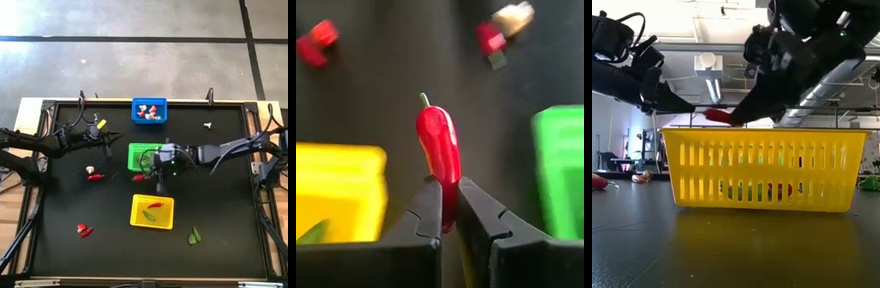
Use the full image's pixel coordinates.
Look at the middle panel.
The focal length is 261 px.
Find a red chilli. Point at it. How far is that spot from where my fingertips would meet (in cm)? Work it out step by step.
Where the fingertips would meet: at (454, 189), depth ~ 10.9 cm
Red chilli: at (438, 149), depth ~ 10.2 cm
Ahead = object depth - fingertip depth = 10.2 - 10.9 = -0.7 cm
Right of the fingertips ~ -0.7 cm
Down from the fingertips ~ -1.7 cm
Total distance = sqrt(ahead**2 + right**2 + down**2) = sqrt((-0.7)**2 + (-0.7)**2 + (-1.7)**2) = 2.0 cm
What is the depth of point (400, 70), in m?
0.291
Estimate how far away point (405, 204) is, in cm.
21.0
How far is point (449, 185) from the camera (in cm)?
9.6
